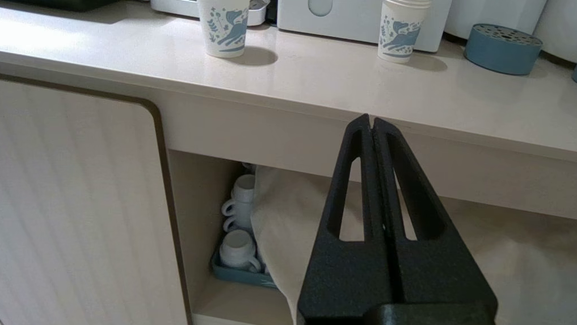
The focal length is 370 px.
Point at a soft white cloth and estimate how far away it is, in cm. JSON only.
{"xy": [534, 250], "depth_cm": 68.8}
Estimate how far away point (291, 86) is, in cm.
46.2
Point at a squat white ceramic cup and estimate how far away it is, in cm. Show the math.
Position in the image: (237, 251)
Endpoints: (239, 230), (239, 269)
Span in the image = 269 - 230 = 39 px
Real span ~ 7.8 cm
Distance from the camera = focal length * real span / span in the image = 370 * 7.8 / 39 = 74.0 cm
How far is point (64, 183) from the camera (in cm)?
53.0
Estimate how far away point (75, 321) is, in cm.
74.4
